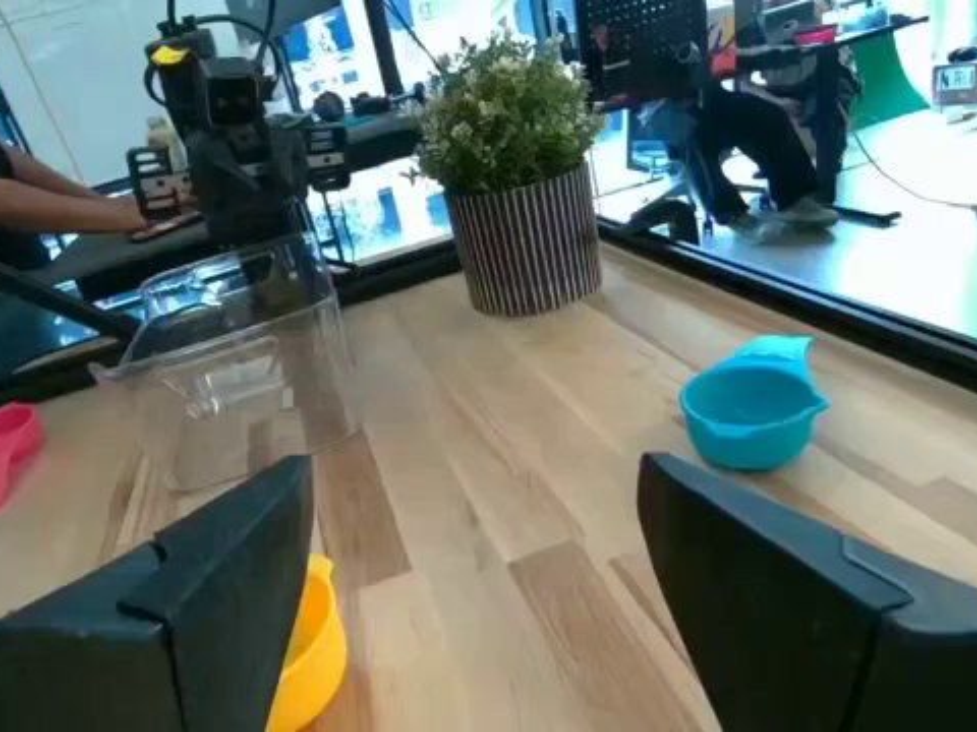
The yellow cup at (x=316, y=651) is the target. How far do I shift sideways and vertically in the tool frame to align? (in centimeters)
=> 5.3 cm to the left, then 14.3 cm down.
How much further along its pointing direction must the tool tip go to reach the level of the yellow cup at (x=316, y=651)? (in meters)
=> 0.110 m.
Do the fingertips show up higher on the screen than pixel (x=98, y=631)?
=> Yes.
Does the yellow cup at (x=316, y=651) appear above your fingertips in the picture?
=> No.
